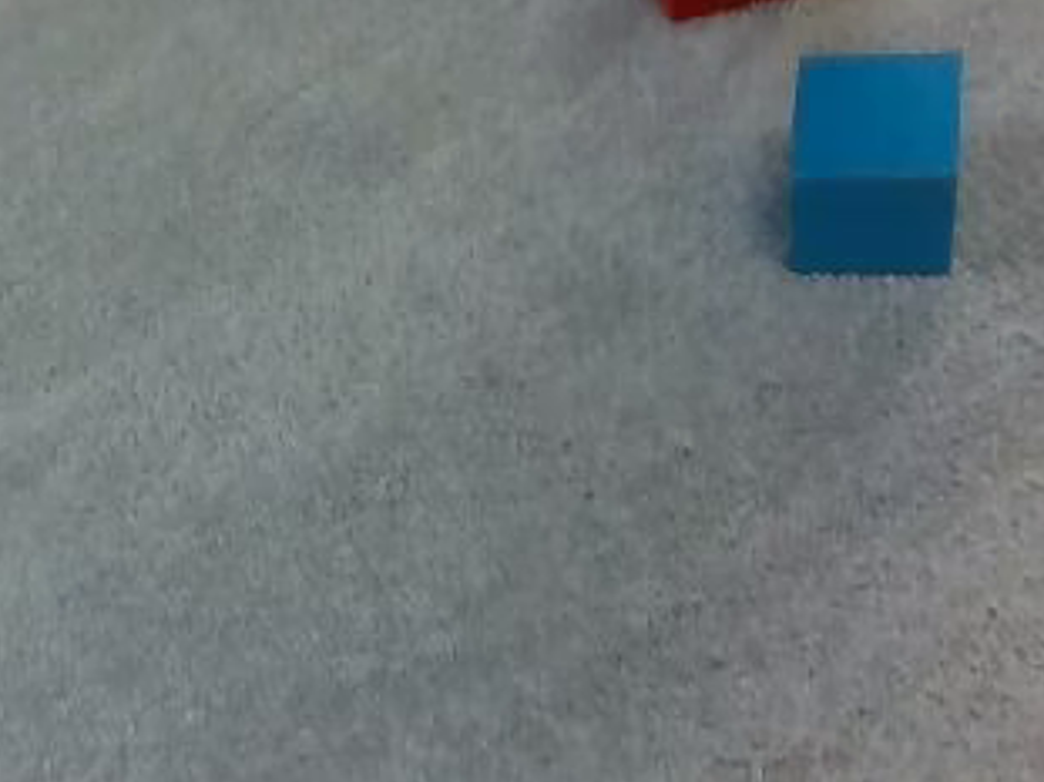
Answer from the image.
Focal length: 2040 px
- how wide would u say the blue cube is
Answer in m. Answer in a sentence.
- The estimated width of the blue cube is 0.038 metres.
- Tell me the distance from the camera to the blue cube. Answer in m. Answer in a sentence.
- The blue cube appears at a camera distance of 0.501 metres.
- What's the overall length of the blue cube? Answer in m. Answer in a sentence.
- The longest visible dimension of the blue cube is 0.054 metres.
